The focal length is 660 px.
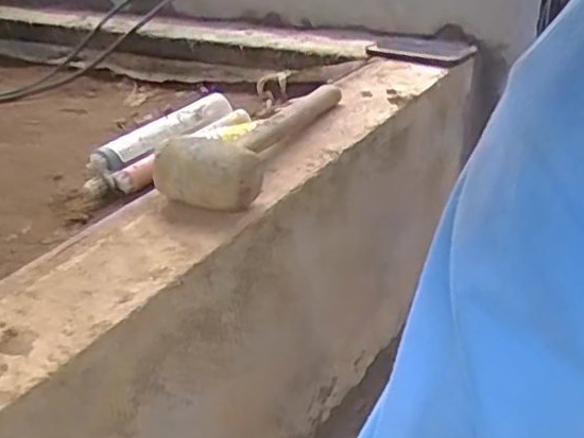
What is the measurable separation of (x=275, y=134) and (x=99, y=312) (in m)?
0.327

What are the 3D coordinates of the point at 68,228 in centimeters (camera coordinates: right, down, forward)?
(-28.0, 1.2, 81.4)

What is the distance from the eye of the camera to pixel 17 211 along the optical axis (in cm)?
84.8

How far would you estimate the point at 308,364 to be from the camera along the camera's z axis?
78.4 cm

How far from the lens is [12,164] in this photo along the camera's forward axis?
981 millimetres

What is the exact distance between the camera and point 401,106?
0.885 metres

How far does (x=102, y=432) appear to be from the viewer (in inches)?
19.42

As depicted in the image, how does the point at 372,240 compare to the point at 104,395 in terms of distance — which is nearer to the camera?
the point at 104,395

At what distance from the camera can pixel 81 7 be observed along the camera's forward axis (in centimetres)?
159.1

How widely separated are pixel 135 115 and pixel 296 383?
689 millimetres

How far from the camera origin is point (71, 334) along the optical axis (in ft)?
1.537

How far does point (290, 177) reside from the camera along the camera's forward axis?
68.7cm

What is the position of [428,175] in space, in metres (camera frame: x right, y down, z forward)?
(0.211, -0.067, 1.026)

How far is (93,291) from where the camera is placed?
520mm

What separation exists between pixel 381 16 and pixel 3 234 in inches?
31.20

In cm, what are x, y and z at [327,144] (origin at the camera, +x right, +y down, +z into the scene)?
(4.1, -8.6, 76.4)

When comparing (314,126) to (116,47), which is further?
(116,47)

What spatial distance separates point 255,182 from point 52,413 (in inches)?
10.96

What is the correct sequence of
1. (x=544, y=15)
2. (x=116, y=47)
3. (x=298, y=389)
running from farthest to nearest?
(x=116, y=47) → (x=544, y=15) → (x=298, y=389)

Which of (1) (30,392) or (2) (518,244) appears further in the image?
(1) (30,392)

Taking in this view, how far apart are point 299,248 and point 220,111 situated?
0.379 m

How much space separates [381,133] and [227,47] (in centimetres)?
61.0

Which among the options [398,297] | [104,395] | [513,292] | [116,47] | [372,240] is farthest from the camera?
[116,47]
